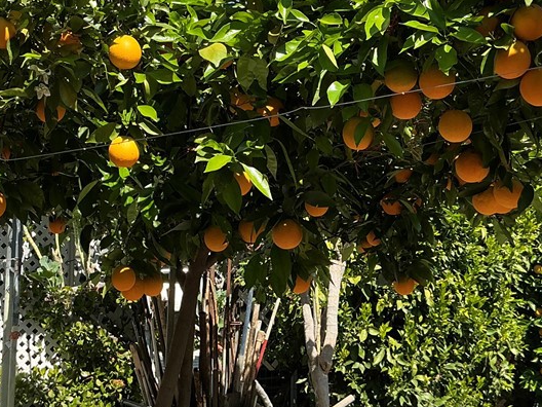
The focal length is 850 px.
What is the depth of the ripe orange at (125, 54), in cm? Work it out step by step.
Edges: (125, 34), (125, 70)
Actual size ≈ 8.6 cm
Size in the image = 70 - 34 = 36 px
Depth = focal length * actual size / size in the image = 850 * 8.6 / 36 = 203.1 cm
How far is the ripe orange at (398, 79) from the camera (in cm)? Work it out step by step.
Edges: (383, 77), (417, 77)
Actual size ≈ 8.1 cm
Size in the image = 417 - 383 = 34 px
Depth = focal length * actual size / size in the image = 850 * 8.1 / 34 = 202.5 cm
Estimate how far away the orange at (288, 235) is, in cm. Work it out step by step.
Edges: (270, 234), (303, 234)
Actual size ≈ 8.2 cm
Size in the image = 303 - 270 = 33 px
Depth = focal length * actual size / size in the image = 850 * 8.2 / 33 = 211.2 cm
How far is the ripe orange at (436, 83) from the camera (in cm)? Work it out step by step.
Edges: (418, 83), (455, 83)
Actual size ≈ 8.3 cm
Size in the image = 455 - 418 = 37 px
Depth = focal length * actual size / size in the image = 850 * 8.3 / 37 = 190.7 cm
